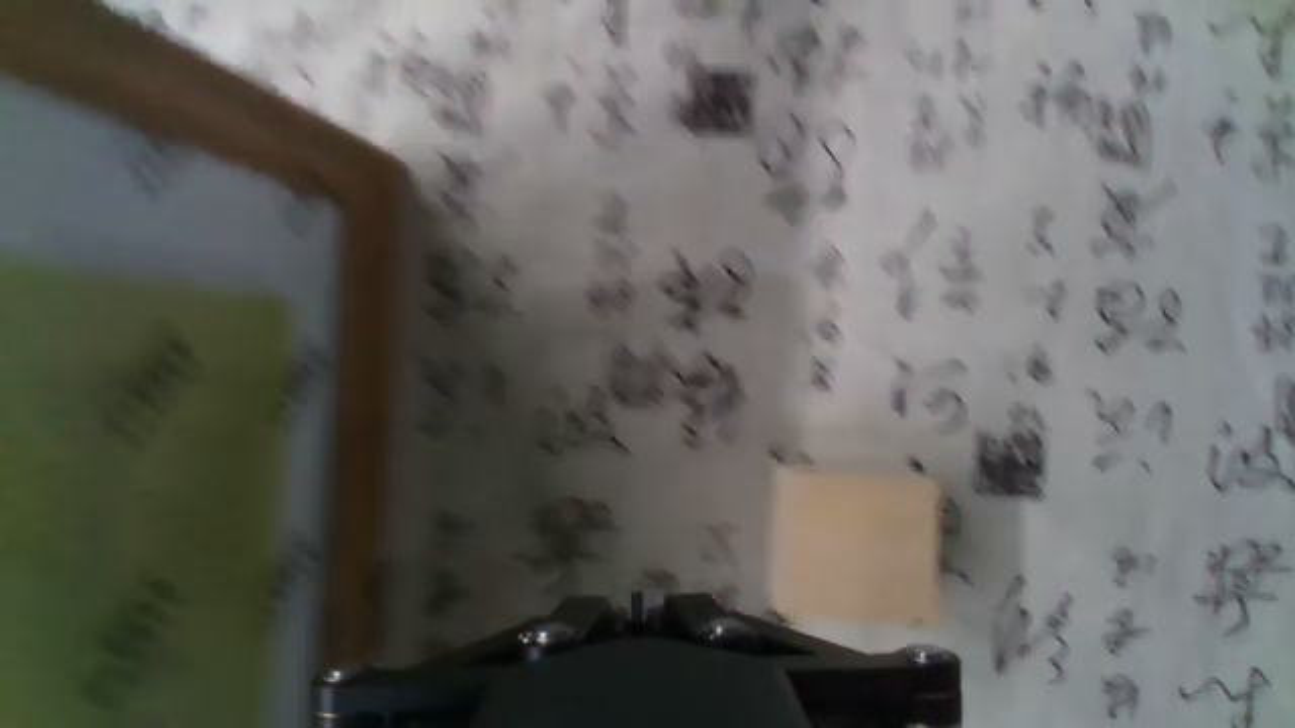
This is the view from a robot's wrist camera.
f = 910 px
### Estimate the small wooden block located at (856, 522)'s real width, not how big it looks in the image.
about 6.4 centimetres

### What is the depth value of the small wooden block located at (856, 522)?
about 35.6 centimetres

